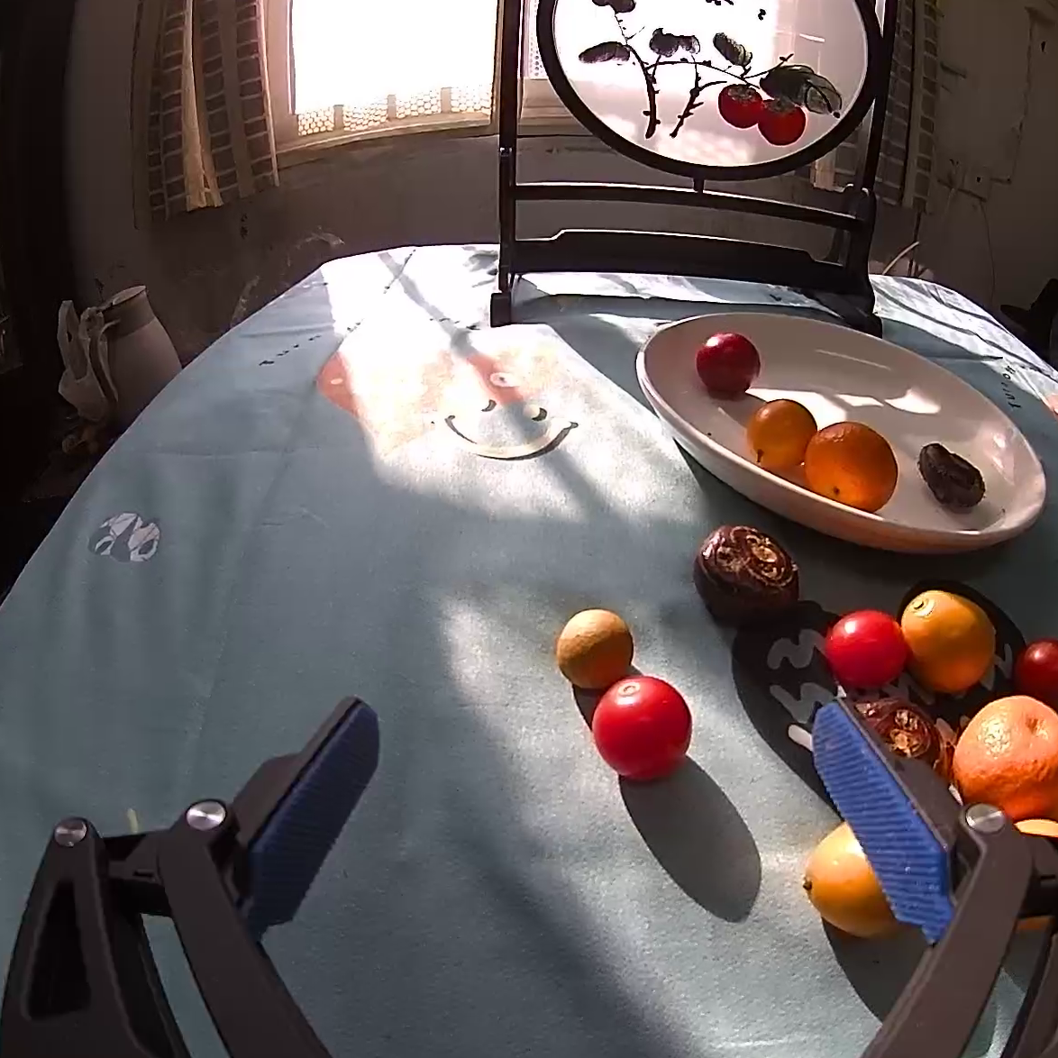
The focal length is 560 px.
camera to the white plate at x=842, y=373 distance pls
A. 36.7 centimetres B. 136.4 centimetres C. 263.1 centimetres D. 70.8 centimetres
A
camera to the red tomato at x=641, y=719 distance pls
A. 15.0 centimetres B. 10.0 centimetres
A
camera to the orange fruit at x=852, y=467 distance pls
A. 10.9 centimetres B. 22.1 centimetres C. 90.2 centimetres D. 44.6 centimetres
B
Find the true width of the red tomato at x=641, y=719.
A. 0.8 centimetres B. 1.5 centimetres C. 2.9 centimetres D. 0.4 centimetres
C
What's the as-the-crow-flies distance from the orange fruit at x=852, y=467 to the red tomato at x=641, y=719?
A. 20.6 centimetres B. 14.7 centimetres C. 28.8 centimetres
B
